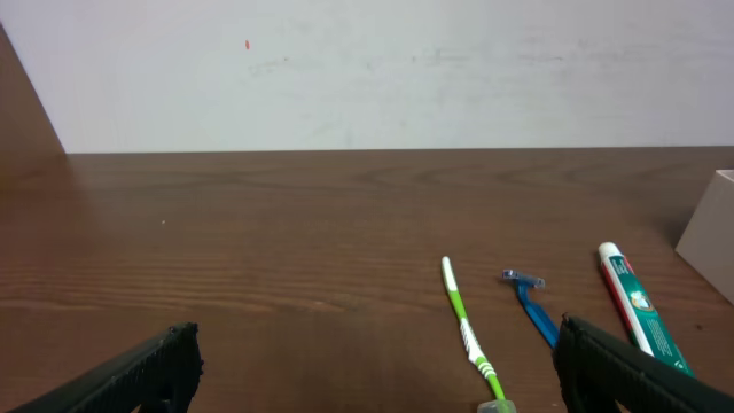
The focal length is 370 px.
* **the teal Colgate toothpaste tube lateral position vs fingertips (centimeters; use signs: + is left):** -21
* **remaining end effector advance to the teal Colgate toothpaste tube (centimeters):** 13
